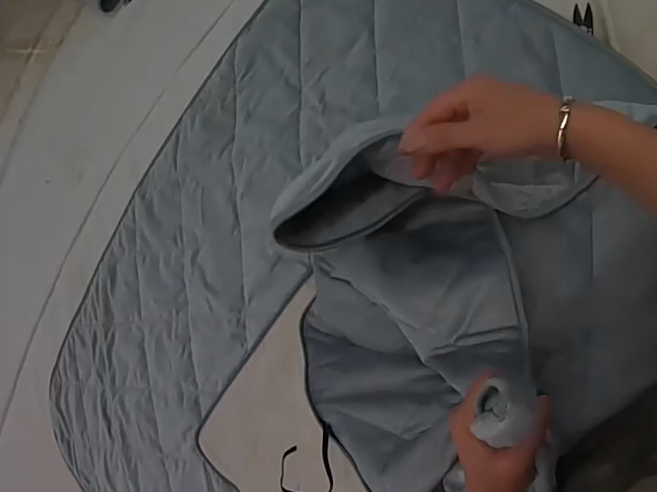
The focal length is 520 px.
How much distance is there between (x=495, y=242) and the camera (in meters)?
0.48

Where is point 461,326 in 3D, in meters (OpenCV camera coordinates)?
(0.125, 0.075, 0.469)

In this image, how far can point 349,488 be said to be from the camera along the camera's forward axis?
486 mm

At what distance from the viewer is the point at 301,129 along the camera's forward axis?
0.64m

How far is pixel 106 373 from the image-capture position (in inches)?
31.53

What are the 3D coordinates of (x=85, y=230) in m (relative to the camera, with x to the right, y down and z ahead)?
(-0.438, -0.040, 0.852)

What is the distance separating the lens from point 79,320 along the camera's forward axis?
0.85 metres

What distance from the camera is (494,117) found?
329mm

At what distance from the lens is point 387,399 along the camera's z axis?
1.601 feet

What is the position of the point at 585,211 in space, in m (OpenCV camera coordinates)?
(0.255, -0.040, 0.473)

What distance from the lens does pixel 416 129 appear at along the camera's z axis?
36.6 centimetres

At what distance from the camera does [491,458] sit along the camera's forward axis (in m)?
0.32
